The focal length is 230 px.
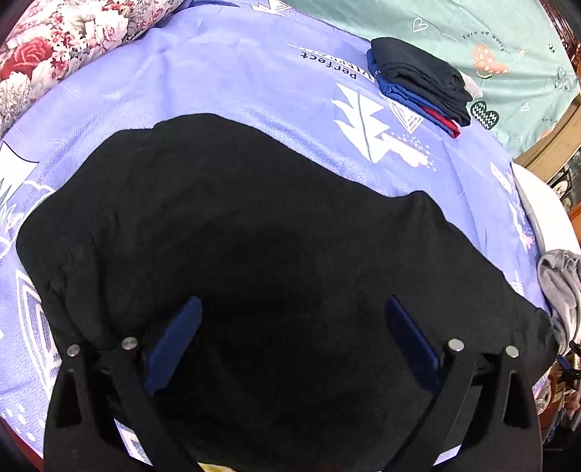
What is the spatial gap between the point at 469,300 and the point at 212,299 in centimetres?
23.5

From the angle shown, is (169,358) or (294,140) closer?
(169,358)

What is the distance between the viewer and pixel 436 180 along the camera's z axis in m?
0.28

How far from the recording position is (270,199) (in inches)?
5.60

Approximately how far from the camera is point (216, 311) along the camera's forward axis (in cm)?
11.2

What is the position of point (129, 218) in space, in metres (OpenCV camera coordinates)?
(-0.088, -0.009, 0.104)

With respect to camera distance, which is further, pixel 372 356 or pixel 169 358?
pixel 372 356

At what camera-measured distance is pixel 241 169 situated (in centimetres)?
13.7

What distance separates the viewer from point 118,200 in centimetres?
10.2

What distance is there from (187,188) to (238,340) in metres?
0.09

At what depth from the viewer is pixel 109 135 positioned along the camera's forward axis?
0.15 metres

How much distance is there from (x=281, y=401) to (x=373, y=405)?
6.0 cm

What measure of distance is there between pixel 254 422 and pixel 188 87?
0.30m

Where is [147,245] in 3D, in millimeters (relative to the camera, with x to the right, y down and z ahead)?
(-77, 5, 107)

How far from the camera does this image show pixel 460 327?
0.16 meters

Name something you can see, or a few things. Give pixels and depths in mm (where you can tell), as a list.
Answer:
- spread black fabric pants (277,263): 132 mm
- crumpled grey fleece garment (566,289)
- bed (225,79): 223 mm

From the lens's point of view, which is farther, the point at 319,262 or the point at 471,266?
the point at 471,266

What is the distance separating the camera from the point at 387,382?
0.12 metres
